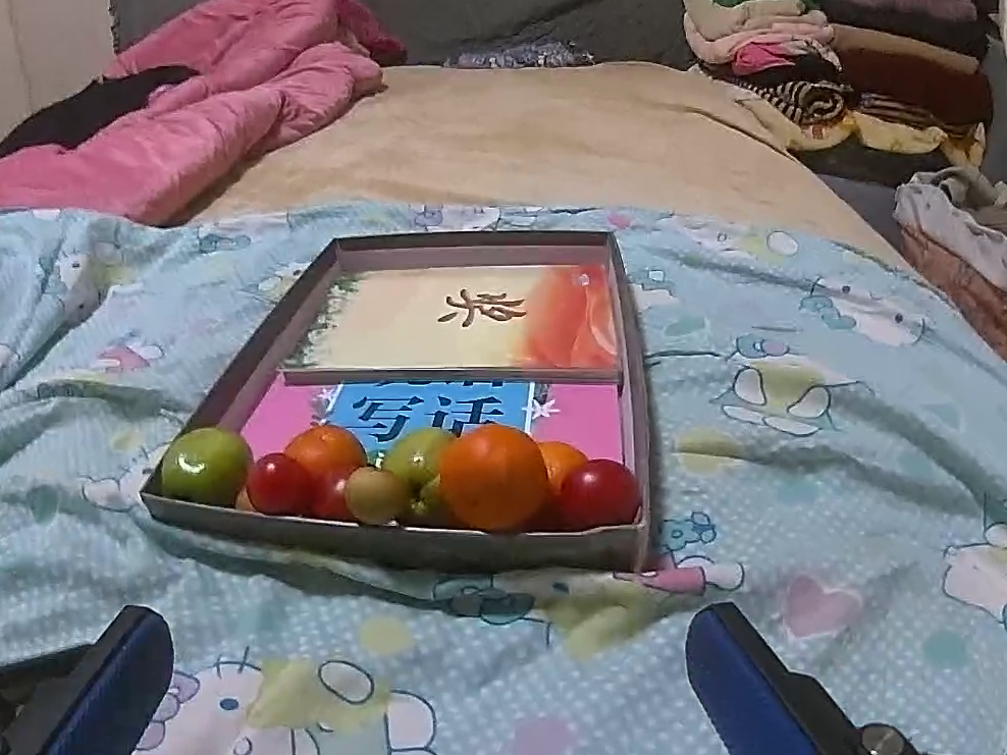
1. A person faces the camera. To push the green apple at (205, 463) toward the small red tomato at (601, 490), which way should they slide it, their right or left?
left
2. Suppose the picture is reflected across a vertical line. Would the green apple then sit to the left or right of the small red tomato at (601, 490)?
right
